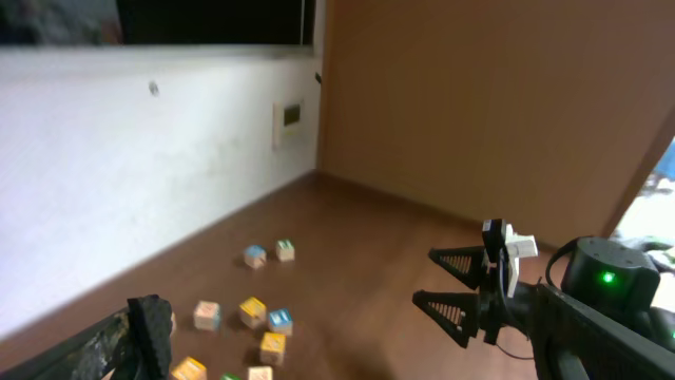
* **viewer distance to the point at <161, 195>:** 68.2cm
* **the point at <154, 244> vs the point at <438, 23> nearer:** the point at <154, 244>
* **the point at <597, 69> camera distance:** 75.8cm
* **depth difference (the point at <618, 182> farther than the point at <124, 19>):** 29.9cm
